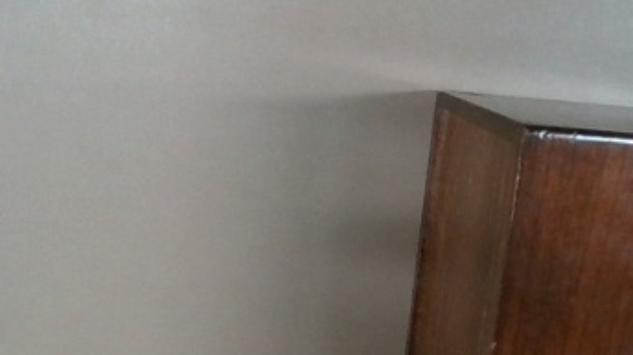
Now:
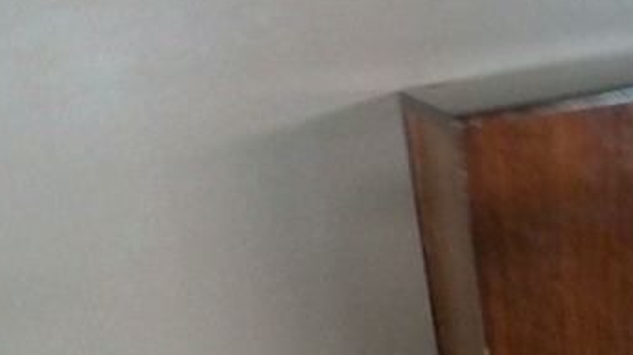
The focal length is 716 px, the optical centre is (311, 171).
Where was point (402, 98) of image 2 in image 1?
[441, 97]
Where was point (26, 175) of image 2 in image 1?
[59, 79]
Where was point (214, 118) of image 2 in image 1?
[257, 71]
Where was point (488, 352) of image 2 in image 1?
[494, 346]
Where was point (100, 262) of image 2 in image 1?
[110, 181]
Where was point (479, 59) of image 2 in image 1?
[517, 80]
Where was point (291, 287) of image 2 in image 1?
[287, 249]
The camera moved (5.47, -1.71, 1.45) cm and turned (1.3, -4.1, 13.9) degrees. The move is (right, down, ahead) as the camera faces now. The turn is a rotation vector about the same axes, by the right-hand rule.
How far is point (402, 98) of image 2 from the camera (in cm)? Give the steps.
Same point in image 1: (441, 97)
Lens distortion: small
With the camera's turn undone = (441, 97) rotated by (-1.3, 4.1, -13.9) degrees = (474, 77)
Parallax in x = 474 − 402 = 72 px
Pixels from centre = 474 − 311 = 163 px
Depth = (focal length × move right − pixels from centre × move ahead) / parallax = (716 × 5.47 − 163 × 1.45) / 72 = (3916.52 − 236.35) / 72 = 3680.17 / 72 = 51.1 cm
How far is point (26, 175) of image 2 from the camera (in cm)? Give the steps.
Same point in image 1: (59, 79)
Lens distortion: small
With the camera's turn undone = (59, 79) rotated by (-1.3, 4.1, -13.9) degrees = (103, 153)
Parallax in x = 103 − 26 = 77 px
Pixels from centre = 103 − 311 = -208 px
Depth = (focal length × move right − pixels from centre × move ahead) / parallax = (716 × 5.47 − (-208) × 1.45) / 77 = (3916.52 − (-301.6)) / 77 = 4218.12 / 77 = 54.8 cm
